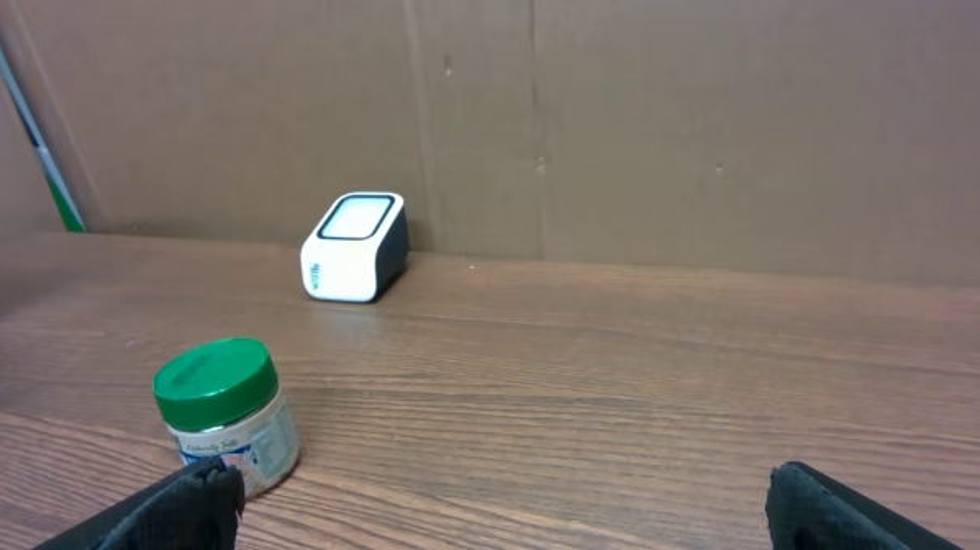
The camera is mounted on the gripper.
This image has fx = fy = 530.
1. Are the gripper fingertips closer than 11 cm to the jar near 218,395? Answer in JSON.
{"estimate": false}
